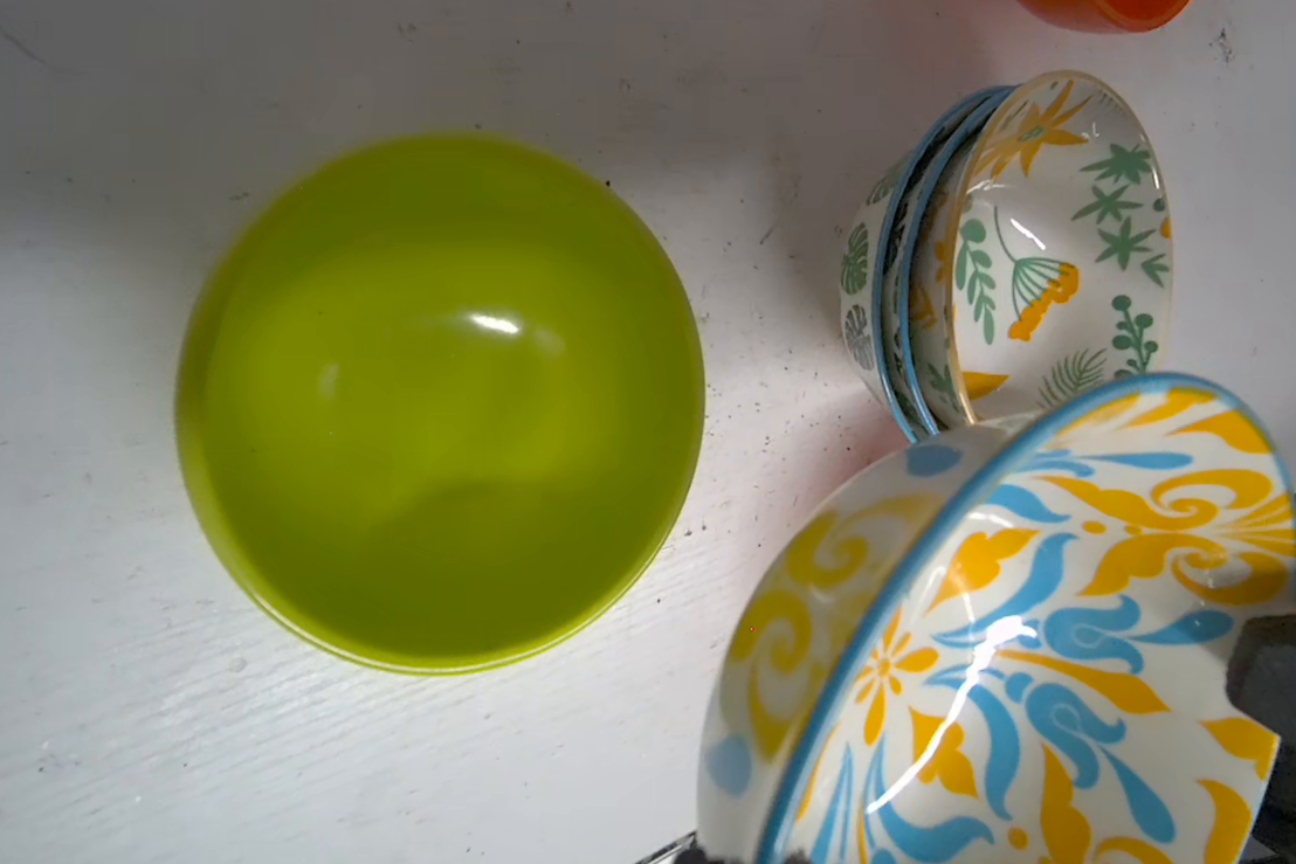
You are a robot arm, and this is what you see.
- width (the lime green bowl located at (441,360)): 11.0 centimeters
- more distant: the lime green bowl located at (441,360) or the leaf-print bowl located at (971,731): the lime green bowl
